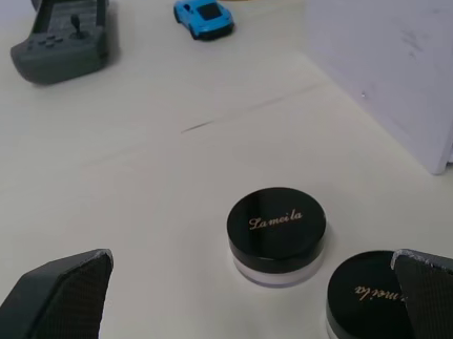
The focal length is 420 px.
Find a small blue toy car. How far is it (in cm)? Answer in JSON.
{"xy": [206, 19], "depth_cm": 42.4}
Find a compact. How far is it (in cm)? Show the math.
Position in the image: (275, 227)
Edge pixels: (276, 188), (276, 287)
Apparent size = 287 - 188 = 99 px
Real size ≈ 5.6 cm
Depth = focal length · real size / apparent size = 420 · 5.6 / 99 = 23.8 cm
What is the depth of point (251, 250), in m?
0.21
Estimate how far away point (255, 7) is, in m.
0.47
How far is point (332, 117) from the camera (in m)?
0.32
